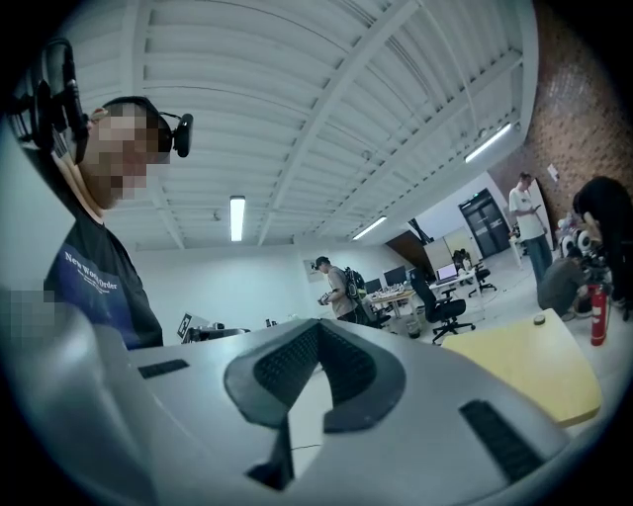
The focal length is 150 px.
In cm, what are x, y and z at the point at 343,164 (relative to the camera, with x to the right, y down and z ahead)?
(39.6, -128.7, 205.9)

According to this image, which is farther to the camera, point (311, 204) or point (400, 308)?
point (400, 308)

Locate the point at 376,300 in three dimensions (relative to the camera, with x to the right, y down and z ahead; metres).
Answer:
(1.261, 1.097, 2.987)

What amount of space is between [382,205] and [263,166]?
9.838 ft

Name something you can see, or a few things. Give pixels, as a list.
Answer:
- tape (538,318)

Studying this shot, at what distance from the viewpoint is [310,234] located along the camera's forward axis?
421.5 cm

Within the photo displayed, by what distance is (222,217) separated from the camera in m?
2.40

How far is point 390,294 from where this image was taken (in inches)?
117.36

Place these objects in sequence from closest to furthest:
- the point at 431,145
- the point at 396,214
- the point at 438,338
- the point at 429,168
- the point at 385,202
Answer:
the point at 438,338
the point at 431,145
the point at 429,168
the point at 385,202
the point at 396,214

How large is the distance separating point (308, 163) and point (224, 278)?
8.796 ft

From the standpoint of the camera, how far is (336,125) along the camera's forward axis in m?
1.42

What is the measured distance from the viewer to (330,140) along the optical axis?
1.62 metres

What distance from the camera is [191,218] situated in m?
2.13

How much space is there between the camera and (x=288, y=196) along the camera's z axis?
244.5 centimetres

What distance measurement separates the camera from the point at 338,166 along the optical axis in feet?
6.81

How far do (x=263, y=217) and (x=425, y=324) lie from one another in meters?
3.76

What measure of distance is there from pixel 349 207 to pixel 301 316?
2592 millimetres

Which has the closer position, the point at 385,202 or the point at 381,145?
the point at 381,145
